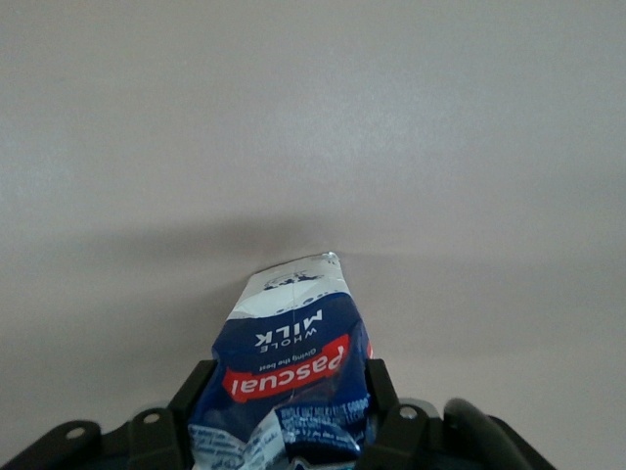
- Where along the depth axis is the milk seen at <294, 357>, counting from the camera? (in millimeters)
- 143 millimetres
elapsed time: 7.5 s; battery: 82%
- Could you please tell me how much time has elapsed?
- The elapsed time is 7.5 s.
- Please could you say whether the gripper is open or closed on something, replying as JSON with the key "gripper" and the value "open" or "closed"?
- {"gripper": "closed"}
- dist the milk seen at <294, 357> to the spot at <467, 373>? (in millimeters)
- 241 millimetres
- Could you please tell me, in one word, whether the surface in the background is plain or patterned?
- Plain
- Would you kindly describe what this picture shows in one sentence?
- The picture shows a blue and white packet of Pascual whole milk, with its label upside down, between the black fingers of a gripper.
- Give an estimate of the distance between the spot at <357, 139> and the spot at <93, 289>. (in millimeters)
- 242 millimetres
